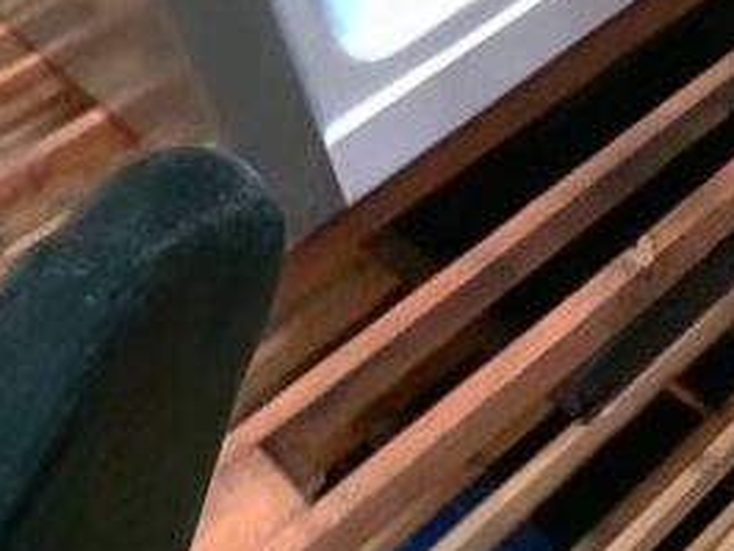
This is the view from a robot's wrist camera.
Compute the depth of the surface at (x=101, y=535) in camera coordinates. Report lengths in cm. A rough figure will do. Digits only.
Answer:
7
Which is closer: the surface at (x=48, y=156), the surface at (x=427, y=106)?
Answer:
surface at (x=427, y=106)
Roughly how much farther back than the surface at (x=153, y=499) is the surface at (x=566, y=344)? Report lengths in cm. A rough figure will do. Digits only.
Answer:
18
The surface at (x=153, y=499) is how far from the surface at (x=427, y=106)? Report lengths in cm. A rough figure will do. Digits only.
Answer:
23
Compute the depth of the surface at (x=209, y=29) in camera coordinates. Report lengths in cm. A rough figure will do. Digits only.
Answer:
25
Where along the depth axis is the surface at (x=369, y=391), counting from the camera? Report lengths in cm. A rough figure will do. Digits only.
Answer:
26
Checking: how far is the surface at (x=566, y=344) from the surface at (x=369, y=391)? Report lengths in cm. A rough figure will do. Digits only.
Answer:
5
